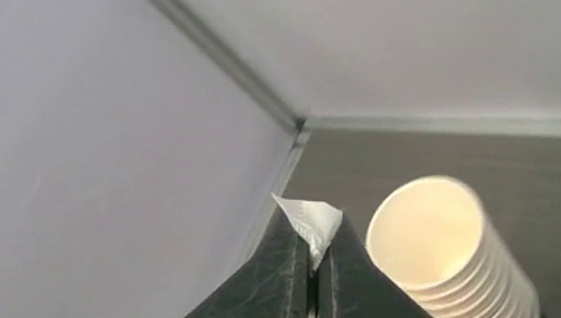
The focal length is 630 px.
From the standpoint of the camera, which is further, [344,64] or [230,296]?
[344,64]

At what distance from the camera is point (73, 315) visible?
827mm

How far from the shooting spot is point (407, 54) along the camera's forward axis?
763mm

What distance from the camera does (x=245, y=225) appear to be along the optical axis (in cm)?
101.4

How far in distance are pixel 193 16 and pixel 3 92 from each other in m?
0.276

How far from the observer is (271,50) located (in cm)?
90.1

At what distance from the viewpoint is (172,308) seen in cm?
91.5

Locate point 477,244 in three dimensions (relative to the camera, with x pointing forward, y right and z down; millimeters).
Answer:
(414, 132, 57)

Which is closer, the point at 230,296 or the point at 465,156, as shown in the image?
the point at 230,296

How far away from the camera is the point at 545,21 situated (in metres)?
0.606

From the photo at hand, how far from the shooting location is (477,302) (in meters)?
0.443

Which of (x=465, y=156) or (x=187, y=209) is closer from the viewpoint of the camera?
(x=465, y=156)

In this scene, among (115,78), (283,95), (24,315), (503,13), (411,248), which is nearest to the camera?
(411,248)

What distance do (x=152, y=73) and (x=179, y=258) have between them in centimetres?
26.8

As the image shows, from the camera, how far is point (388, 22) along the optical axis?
2.365 ft

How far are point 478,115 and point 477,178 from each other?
0.310ft

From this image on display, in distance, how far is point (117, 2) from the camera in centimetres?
83.9

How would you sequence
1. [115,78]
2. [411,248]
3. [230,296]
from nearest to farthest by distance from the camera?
[230,296] → [411,248] → [115,78]

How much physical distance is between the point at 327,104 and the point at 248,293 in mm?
884

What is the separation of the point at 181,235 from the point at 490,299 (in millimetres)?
564

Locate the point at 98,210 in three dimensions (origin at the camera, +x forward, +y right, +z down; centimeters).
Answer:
(84.1, -23.5, 6.7)

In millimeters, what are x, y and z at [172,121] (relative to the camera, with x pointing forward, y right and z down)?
(909, -151, -53)

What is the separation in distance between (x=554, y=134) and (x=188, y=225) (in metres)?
0.520
